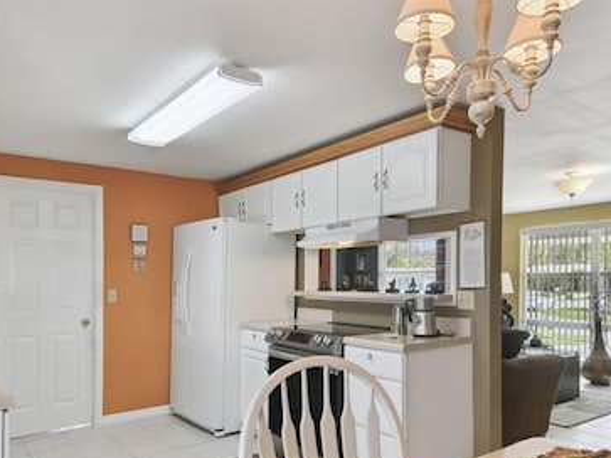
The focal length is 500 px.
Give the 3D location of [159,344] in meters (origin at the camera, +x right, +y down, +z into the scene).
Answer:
(-1.36, 1.07, 4.42)

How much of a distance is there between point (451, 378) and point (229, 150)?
2.26m

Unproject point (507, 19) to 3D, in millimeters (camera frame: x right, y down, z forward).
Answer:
(755, -784, 2051)

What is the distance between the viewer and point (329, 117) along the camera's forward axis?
124 inches

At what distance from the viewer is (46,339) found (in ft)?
12.6

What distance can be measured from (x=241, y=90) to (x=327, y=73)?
43 cm

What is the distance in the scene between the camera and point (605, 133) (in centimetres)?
370

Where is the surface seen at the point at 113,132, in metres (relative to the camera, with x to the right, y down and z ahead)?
(-1.31, -0.65, 3.36)

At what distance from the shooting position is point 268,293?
13.8ft

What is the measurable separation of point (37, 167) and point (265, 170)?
6.10 feet

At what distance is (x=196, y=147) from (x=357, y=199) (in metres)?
1.28

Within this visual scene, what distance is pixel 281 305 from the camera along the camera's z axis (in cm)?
431

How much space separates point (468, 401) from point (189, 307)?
7.70 ft

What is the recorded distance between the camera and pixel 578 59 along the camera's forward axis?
248cm

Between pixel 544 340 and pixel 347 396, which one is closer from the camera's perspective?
pixel 347 396

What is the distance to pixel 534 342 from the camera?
20.9ft

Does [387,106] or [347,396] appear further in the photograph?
[387,106]

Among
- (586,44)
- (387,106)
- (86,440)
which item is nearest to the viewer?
(586,44)

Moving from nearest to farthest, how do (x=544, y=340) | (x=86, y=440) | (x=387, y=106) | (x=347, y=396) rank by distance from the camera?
1. (x=347, y=396)
2. (x=387, y=106)
3. (x=86, y=440)
4. (x=544, y=340)

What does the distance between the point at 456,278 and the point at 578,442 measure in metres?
2.03

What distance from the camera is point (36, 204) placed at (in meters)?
3.91

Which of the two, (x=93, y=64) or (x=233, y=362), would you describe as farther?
(x=233, y=362)

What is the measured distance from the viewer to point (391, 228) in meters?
3.31
